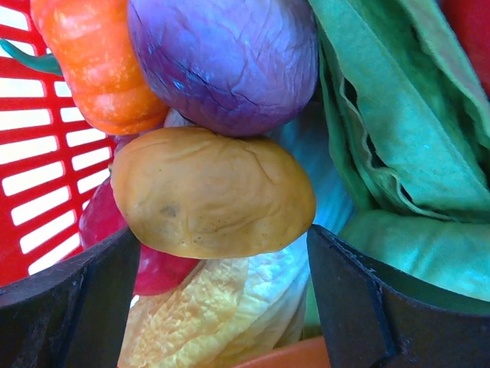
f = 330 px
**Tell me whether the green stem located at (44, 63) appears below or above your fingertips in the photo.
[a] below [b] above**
[b] above

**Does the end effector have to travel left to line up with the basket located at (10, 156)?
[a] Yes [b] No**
[a] Yes

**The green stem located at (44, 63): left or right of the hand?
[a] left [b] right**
[a] left

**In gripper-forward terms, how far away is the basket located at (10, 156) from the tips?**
29mm

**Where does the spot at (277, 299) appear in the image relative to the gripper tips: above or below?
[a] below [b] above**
[a] below

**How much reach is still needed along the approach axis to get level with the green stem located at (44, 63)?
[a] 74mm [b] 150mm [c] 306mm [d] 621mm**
[a] 74mm

